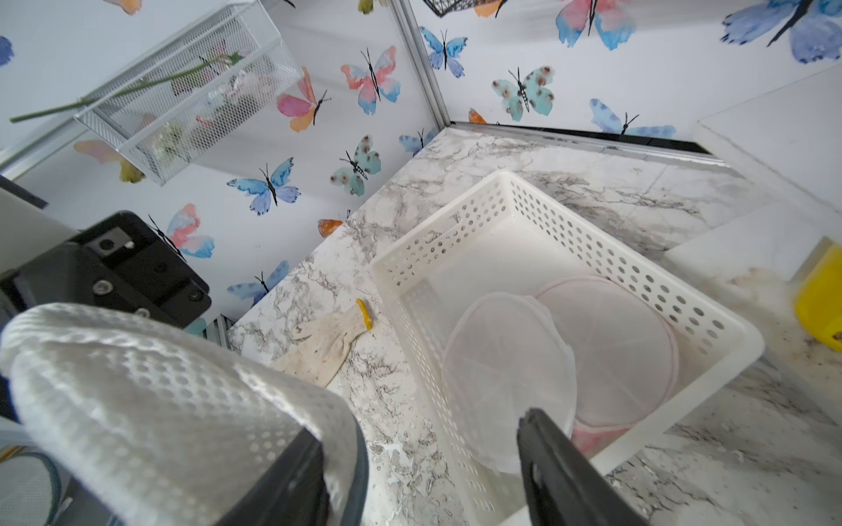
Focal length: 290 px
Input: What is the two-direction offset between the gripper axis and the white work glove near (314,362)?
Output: 18.1 centimetres left / 26.5 centimetres down.
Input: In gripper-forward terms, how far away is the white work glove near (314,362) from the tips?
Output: About 29.7 centimetres.
